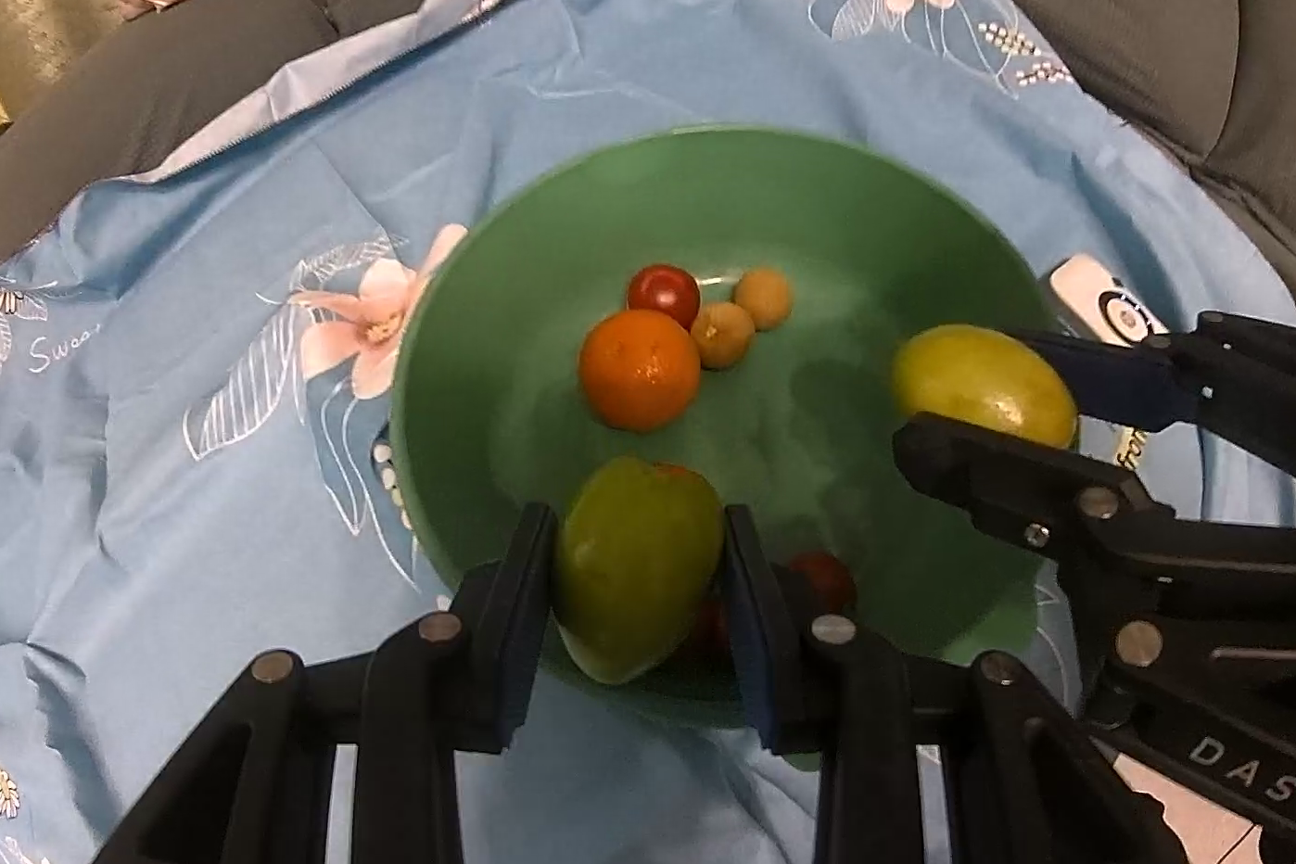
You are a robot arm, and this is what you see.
Of the small orange fruit at column 639, row 360 and the yellow-green fruit at column 963, row 372, how many sit further left in the photo than the yellow-green fruit at column 963, row 372: none or one? -> one
Which of the small orange fruit at column 639, row 360 or the yellow-green fruit at column 963, row 372 could a straight wire from the camera reach only using the longer length? -> the small orange fruit
Turning the camera which way, right or left, would succeed in moving the blue flowered cloth at column 170, row 397 toward the centre of the frame? -> left
Cropping slivers off the image's upper edge, which object is lost sooner, the green fruit at column 643, row 527 or the yellow-green fruit at column 963, row 372? -> the yellow-green fruit
To centre the blue flowered cloth at column 170, row 397 in a zoomed-in view, which direction should the image itself be dragged, right or left? -> right
If depth keying removed only the more distant of the small orange fruit at column 639, row 360 and the green fruit at column 643, row 527, would the green fruit at column 643, row 527 disappear from the picture? -> no
